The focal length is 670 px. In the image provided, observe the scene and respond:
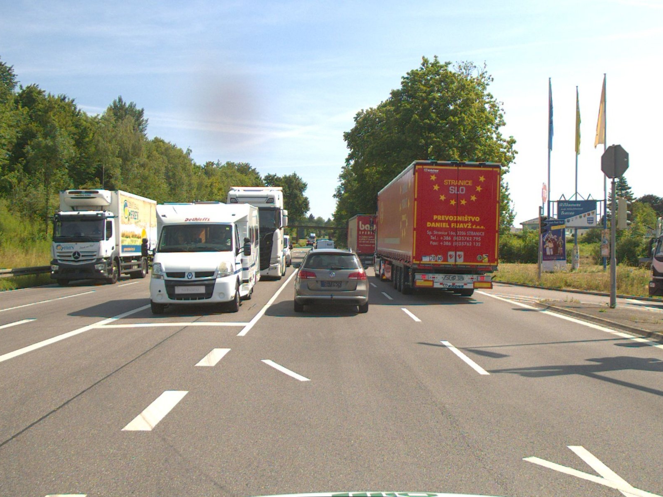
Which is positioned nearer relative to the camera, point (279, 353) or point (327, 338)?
point (279, 353)

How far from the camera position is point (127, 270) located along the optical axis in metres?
33.0

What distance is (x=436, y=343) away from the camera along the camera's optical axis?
1118cm

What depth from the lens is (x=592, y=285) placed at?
3027cm

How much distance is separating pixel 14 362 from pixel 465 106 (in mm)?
53044

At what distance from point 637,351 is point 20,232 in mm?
47071

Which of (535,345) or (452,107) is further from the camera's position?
(452,107)

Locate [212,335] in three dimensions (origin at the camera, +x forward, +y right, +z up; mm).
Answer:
(11933, -2105, -1471)

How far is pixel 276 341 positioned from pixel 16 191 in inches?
2098

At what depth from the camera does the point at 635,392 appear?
7.45 meters

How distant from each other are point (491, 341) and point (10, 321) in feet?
35.8

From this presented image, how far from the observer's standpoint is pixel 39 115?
211 feet

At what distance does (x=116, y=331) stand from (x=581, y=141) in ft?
123

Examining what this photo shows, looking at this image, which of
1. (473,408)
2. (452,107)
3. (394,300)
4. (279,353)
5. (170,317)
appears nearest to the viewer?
(473,408)

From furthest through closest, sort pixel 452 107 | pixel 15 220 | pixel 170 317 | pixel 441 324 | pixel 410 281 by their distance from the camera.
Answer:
pixel 452 107 → pixel 15 220 → pixel 410 281 → pixel 170 317 → pixel 441 324

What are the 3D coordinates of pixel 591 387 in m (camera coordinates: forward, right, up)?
(7.62, 2.99, -1.53)

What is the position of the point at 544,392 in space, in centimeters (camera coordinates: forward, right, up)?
(744, 239, -153)

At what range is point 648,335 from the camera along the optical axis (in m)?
12.4

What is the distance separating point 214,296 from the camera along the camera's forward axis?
14.9m

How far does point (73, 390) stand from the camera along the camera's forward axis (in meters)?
7.34

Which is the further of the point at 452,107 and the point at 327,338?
the point at 452,107

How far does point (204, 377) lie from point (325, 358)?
2121 millimetres

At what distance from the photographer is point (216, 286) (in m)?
15.0
